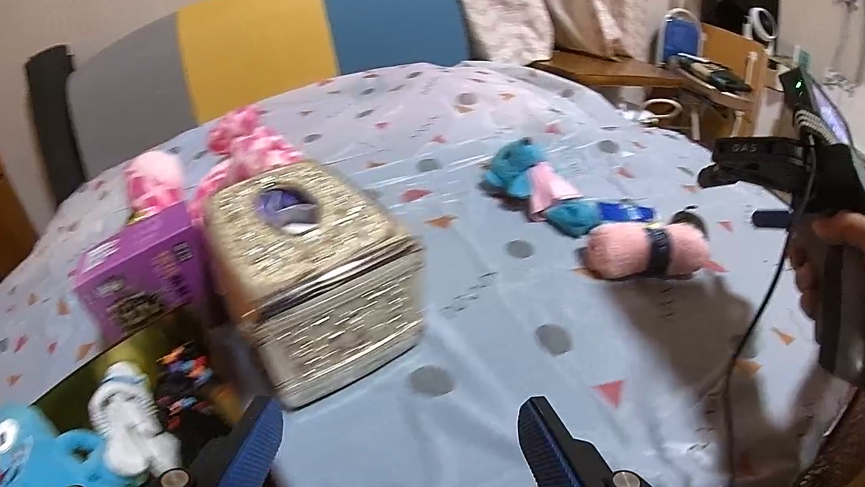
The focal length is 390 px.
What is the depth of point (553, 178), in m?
0.39
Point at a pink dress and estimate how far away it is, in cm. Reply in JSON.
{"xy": [535, 185], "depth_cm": 38.5}
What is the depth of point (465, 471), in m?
0.21
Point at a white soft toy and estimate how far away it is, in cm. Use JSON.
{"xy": [125, 423], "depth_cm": 20.2}
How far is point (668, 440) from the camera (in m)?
0.20
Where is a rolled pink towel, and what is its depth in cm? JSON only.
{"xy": [646, 250], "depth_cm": 29.6}
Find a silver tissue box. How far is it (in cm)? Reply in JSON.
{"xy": [315, 277], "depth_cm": 20.3}
